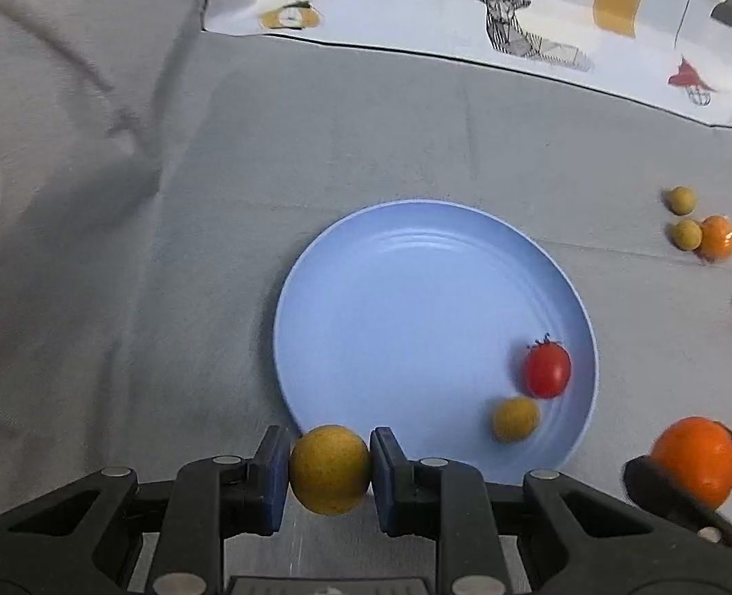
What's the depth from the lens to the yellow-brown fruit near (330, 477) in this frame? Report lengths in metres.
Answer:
Depth: 0.123 metres.
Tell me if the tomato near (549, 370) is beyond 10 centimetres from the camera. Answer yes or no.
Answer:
Yes.
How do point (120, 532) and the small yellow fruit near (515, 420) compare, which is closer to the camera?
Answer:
Point (120, 532) is nearer.
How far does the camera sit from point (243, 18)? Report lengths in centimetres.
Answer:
Close to 44.3 centimetres.
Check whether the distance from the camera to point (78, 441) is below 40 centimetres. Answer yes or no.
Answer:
Yes.
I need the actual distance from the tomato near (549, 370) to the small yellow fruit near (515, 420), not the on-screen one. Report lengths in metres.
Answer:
~0.037 metres
